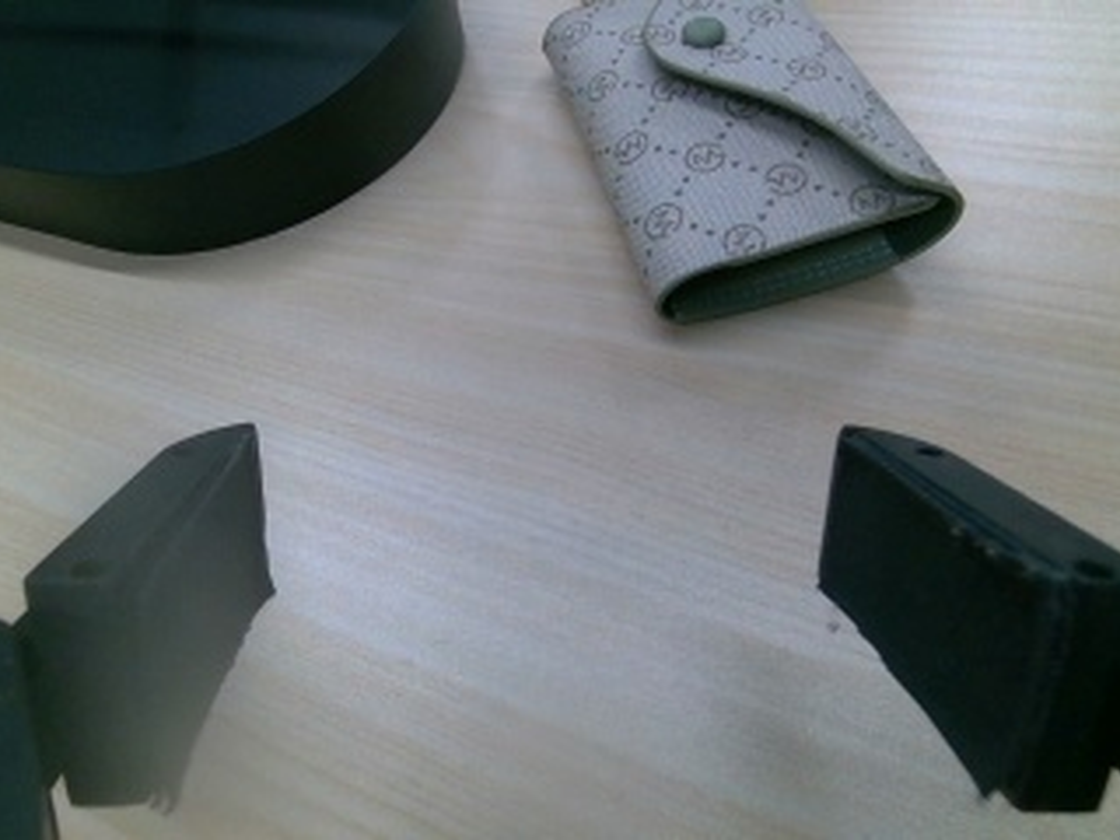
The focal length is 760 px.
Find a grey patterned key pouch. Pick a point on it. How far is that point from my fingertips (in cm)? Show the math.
Where the fingertips would meet: pixel (535, 463), depth ≈ 11.2 cm
Grey patterned key pouch: pixel (782, 194), depth ≈ 16.0 cm
Forward = object depth - fingertip depth = 16.0 - 11.2 = 4.8 cm
Right of the fingertips ≈ 5.6 cm
Down from the fingertips ≈ -5.4 cm
Distance = √(forward² + right² + down²) = √(4.8² + 5.6² + (-5.4)²) = 9.1 cm
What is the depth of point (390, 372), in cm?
18.0
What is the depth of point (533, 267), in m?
0.19
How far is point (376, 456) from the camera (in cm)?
16.8
